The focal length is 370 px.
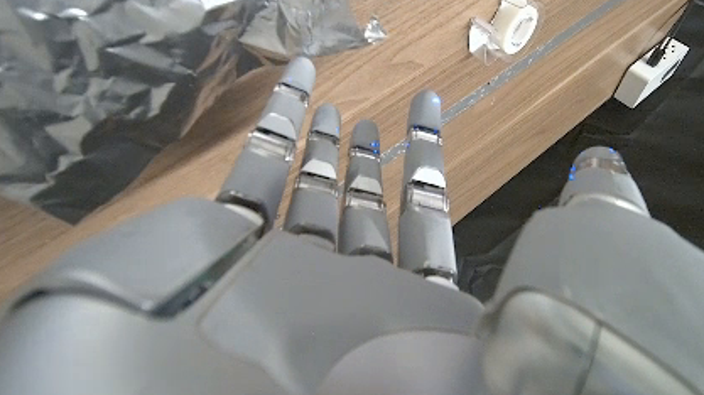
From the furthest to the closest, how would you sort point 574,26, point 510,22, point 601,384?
point 574,26, point 510,22, point 601,384

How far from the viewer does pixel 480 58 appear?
0.32 metres

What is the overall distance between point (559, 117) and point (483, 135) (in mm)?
211

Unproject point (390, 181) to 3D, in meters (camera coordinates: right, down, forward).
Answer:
(0.044, -0.017, 0.401)

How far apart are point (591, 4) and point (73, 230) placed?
513mm

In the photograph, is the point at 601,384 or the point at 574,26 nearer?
the point at 601,384

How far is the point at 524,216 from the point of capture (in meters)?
0.58

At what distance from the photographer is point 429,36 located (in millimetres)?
286

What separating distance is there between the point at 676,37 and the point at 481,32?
26.53 inches

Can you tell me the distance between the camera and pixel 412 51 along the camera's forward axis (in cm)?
28.7

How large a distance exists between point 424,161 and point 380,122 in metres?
0.19

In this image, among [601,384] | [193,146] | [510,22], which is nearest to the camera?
[601,384]

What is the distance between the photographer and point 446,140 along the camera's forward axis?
409 mm

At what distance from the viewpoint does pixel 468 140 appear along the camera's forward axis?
0.44m

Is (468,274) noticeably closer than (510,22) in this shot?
No

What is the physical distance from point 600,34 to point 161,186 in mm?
538

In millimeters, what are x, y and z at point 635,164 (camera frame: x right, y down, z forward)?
(491, -52, 585)

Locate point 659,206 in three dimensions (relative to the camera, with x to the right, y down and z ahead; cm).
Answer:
(48.8, 1.5, 53.5)

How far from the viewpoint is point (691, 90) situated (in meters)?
0.62

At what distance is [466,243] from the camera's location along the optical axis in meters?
0.57

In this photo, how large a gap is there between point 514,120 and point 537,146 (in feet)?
0.52

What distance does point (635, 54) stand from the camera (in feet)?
1.94

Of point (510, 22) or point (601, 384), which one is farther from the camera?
point (510, 22)
